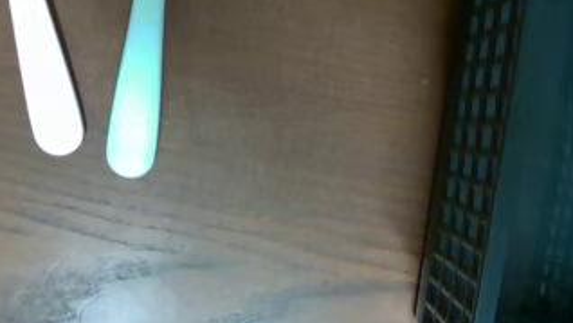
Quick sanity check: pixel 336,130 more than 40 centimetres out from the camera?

No.

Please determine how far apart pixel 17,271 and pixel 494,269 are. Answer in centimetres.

20.8 centimetres.

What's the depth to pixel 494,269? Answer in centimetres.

21.5 centimetres.

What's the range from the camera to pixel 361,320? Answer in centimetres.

29.3 centimetres.

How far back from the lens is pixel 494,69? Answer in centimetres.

23.6 centimetres.

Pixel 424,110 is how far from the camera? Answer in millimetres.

288 millimetres.

